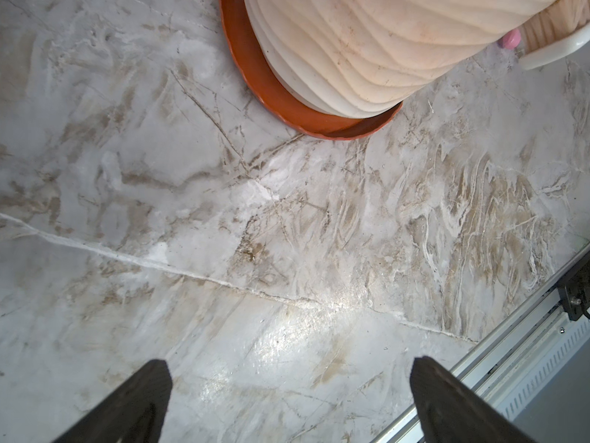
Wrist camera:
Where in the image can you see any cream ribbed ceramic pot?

(364, 50)

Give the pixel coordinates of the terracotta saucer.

(275, 100)

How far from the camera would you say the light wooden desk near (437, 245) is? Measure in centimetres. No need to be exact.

I can't find the light wooden desk in this picture.

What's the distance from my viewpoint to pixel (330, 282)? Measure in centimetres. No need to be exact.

The photo places pixel (330, 282) at a depth of 27 cm.

